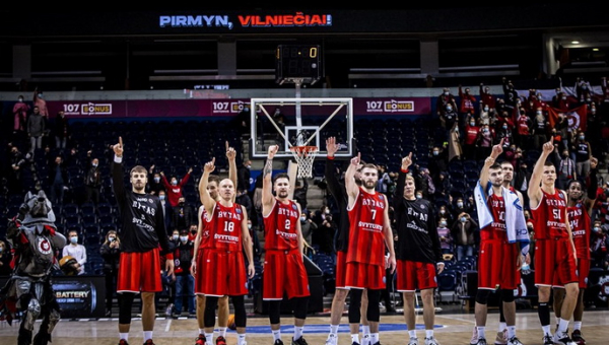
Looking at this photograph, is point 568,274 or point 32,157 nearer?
point 568,274

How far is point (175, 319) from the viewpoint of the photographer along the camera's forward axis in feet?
57.7

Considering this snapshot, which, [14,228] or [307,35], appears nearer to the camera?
[14,228]

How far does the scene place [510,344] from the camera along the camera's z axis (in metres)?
10.7

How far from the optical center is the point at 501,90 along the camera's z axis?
3052cm

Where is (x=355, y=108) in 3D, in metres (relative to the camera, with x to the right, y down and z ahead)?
(1.91, -2.40, 30.59)

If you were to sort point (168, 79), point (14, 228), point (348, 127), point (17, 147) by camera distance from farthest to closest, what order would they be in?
point (168, 79)
point (17, 147)
point (348, 127)
point (14, 228)

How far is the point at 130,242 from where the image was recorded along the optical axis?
10992mm

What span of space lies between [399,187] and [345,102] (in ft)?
26.3

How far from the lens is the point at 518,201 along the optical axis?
11266 millimetres

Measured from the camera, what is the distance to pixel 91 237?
22906 mm

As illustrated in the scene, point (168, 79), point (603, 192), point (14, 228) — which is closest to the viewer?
point (14, 228)

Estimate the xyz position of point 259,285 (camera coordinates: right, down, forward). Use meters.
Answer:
(-1.02, 2.56, 18.64)

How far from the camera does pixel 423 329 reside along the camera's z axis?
1394cm

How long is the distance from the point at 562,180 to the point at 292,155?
9967 millimetres

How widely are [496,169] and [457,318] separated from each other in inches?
247

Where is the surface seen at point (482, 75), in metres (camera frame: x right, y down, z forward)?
(7.25, -3.95, 33.50)

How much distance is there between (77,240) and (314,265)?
7833mm

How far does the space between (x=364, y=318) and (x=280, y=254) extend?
4.70 feet

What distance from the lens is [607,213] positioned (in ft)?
72.7

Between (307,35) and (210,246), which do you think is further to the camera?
(307,35)

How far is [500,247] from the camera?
1104 centimetres

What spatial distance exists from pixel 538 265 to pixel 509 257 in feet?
2.07
